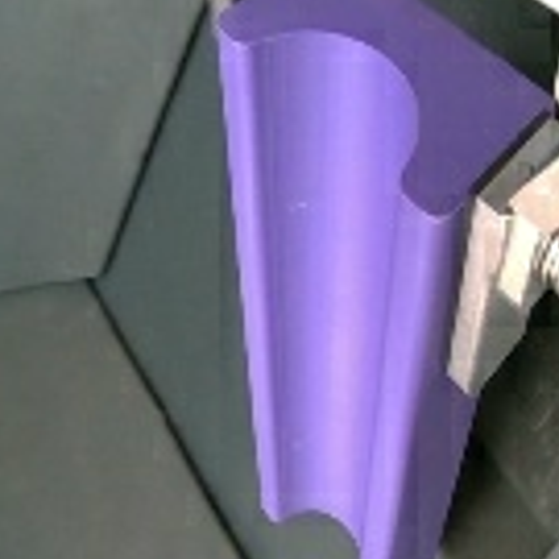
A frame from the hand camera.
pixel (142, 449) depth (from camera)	16.3 inches
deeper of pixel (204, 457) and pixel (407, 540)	pixel (204, 457)
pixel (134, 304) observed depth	17.5 inches
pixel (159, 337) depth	17.0 inches
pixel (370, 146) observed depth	5.4 inches
